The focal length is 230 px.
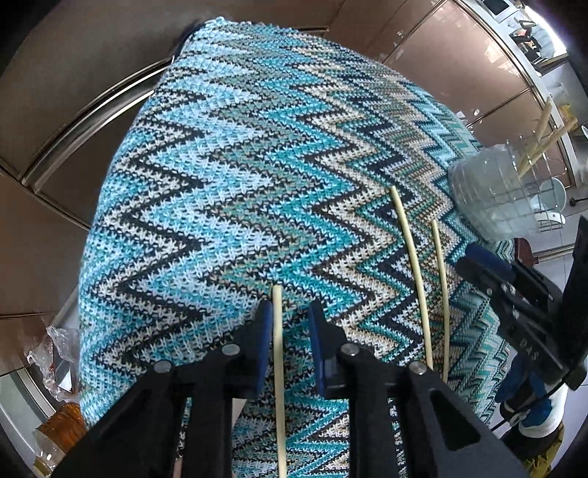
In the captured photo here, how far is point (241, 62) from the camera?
0.506 feet

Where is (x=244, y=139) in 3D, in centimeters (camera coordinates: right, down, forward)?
(-3.2, -7.5, 14.2)

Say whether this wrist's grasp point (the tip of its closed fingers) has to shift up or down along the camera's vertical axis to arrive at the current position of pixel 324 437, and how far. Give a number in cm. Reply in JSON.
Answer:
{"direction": "down", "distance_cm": 10.6}

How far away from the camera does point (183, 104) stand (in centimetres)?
13.2

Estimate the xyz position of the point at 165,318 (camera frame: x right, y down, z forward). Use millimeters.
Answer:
(-71, 40, 109)

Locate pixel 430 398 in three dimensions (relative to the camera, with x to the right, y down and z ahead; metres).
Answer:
(0.048, 0.052, 0.054)

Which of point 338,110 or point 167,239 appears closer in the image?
point 167,239

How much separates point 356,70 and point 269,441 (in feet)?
1.199

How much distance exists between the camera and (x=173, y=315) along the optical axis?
11.1 cm

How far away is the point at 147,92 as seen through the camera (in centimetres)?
18.4

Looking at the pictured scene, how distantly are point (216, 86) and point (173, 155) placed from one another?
0.074m

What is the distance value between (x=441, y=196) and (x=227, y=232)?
0.729 feet

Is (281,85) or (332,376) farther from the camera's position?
(281,85)

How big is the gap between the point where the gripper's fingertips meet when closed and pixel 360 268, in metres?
0.058

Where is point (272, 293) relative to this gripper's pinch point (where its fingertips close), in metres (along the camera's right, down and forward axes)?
(-0.010, -0.008, 0.001)

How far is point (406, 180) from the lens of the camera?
18.5 cm

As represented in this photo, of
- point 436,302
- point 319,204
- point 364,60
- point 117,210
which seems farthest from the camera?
point 364,60

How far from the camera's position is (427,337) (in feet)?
0.528

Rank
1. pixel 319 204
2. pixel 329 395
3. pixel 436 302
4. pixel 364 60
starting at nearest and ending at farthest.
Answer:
pixel 329 395
pixel 319 204
pixel 436 302
pixel 364 60

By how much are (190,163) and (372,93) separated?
0.210m

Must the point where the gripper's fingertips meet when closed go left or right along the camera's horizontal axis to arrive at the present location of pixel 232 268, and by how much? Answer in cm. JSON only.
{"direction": "left", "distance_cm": 3.3}

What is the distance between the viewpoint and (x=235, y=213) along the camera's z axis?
0.434 ft

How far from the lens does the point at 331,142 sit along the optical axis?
0.165 metres

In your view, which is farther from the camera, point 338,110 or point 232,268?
point 338,110

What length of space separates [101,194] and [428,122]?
359 mm

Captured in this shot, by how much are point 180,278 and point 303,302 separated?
0.244 ft

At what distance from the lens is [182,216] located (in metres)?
0.121
